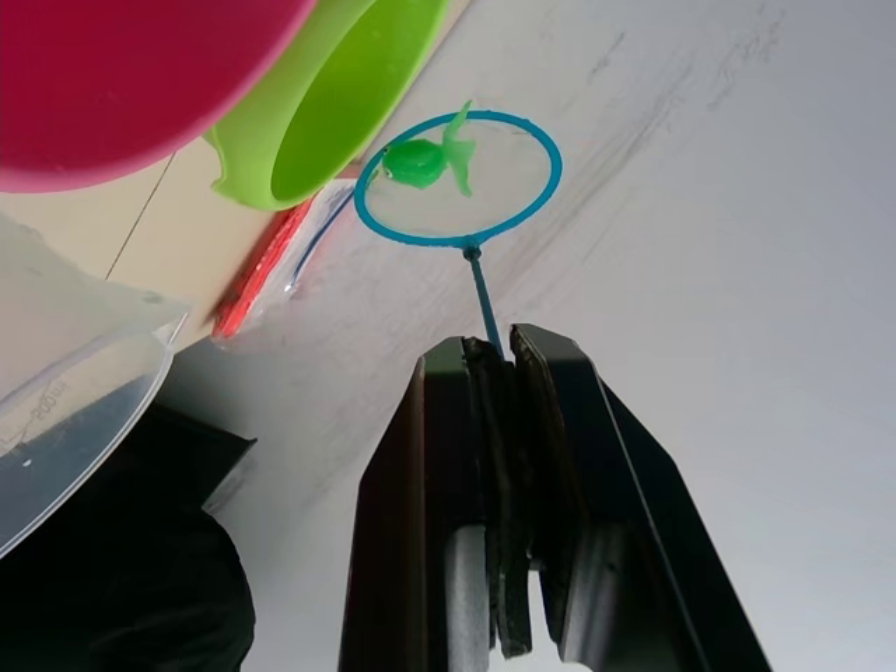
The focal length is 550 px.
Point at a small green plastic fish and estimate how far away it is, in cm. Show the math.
Pixel: (415, 161)
Opposite edges: (399, 143), (473, 149)
Span in pixels = √((473 − 399)² + (149 − 143)²) = 74 px
Physical span ≈ 2.6 cm
Depth = focal length × physical span / span in pixels = 550 × 2.6 / 74 = 19.3 cm
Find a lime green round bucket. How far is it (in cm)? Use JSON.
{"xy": [384, 42], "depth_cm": 23.2}
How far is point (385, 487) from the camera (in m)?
0.063
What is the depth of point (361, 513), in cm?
6.2
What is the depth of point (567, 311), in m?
0.710
